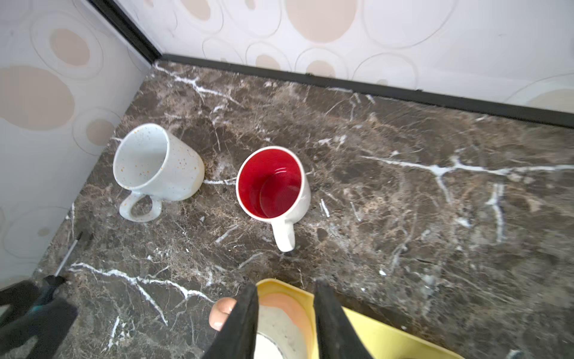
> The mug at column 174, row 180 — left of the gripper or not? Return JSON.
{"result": true}
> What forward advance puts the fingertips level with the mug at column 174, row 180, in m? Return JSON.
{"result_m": 0.189}
